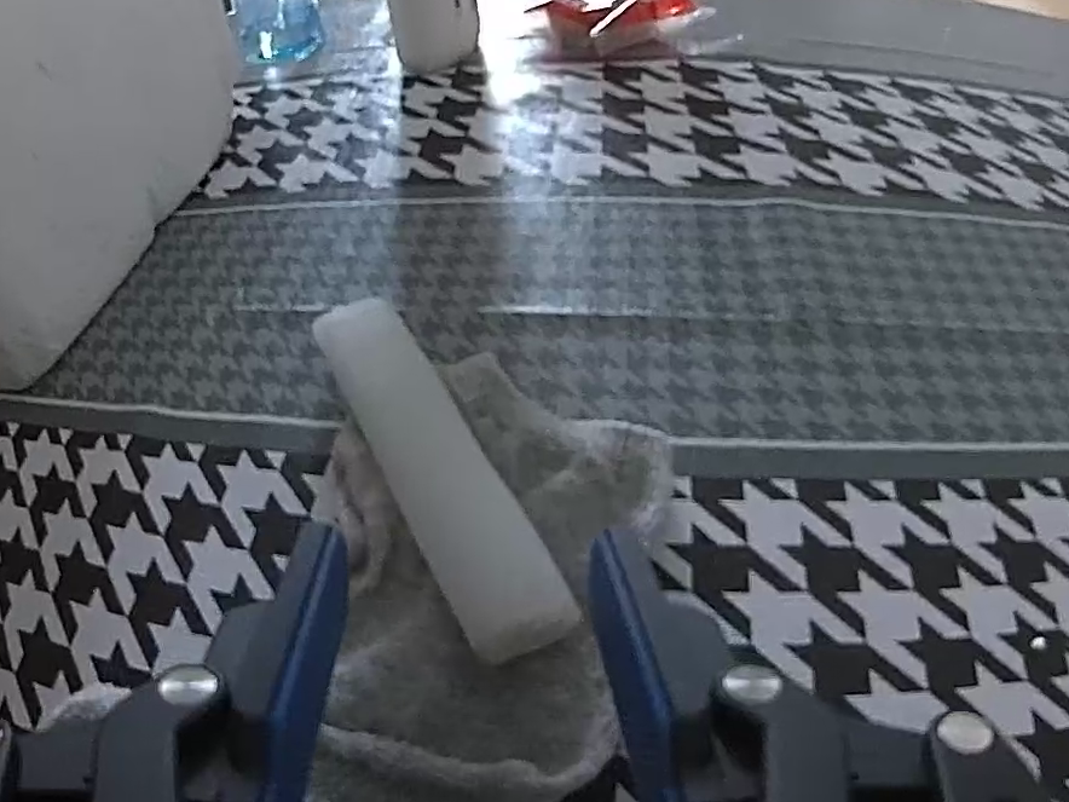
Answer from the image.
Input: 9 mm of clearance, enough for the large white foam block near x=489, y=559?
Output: No.
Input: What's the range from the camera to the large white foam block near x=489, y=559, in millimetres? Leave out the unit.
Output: 135
